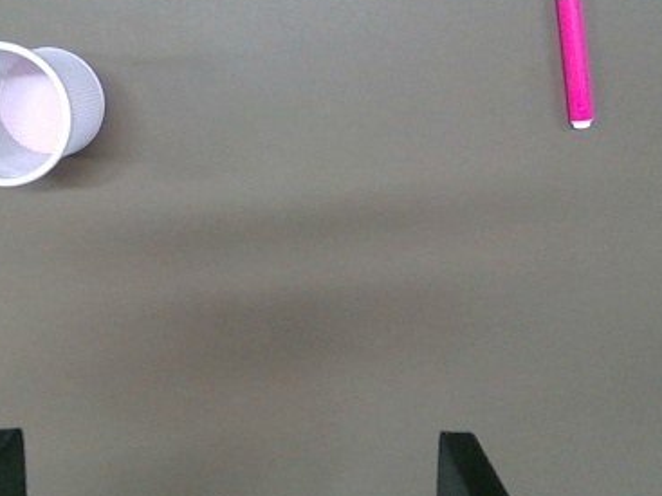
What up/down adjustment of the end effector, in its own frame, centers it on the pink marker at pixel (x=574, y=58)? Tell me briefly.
Go 122 mm up.

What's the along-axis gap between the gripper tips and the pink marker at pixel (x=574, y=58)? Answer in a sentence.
In the pointing direction, the distance still to close between the jaws and the pink marker at pixel (x=574, y=58) is 350 mm.

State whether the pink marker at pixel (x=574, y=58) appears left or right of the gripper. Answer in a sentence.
To bring the tool in line with the pink marker at pixel (x=574, y=58), nudge it right.

